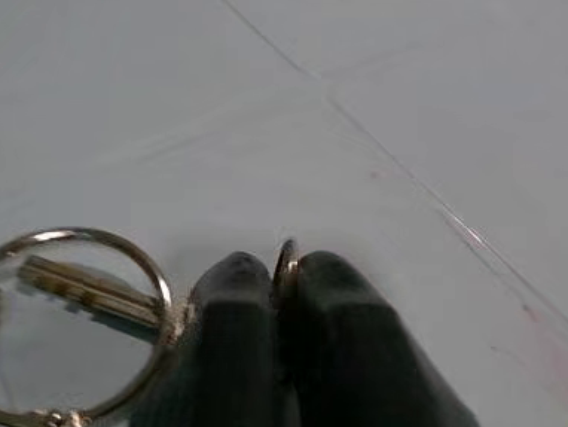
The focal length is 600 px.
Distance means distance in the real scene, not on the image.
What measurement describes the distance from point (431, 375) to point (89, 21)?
0.16m

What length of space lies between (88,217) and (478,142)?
0.353 ft

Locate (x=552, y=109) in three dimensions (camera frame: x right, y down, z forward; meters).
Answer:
(0.080, -0.031, 0.191)

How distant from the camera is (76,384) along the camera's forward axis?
0.10 meters

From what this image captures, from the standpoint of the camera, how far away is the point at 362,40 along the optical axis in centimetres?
20.6

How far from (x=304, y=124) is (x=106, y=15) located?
8.0 centimetres

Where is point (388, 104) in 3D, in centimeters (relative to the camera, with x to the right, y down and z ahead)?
(3.0, -3.1, 17.9)

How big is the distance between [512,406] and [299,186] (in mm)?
65

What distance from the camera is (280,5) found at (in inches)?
8.57

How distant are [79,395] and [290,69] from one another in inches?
4.78

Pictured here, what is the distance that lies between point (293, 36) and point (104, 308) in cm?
12.5

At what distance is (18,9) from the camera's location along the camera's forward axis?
18.8cm

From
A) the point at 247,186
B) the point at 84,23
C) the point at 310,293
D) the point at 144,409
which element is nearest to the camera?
the point at 144,409

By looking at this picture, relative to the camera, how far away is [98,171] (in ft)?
0.45

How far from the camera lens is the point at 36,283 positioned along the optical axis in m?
0.11

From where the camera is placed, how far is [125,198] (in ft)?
0.43

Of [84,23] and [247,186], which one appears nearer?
[247,186]

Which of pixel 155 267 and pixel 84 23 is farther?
pixel 84 23

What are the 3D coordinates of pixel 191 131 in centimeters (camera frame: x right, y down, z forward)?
(-2.4, -2.1, 15.4)

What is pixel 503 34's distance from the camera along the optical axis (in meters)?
0.23

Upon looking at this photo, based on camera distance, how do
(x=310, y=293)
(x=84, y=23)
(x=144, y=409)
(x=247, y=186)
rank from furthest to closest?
(x=84, y=23)
(x=247, y=186)
(x=310, y=293)
(x=144, y=409)

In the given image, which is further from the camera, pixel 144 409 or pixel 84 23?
pixel 84 23

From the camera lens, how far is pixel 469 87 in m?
0.19
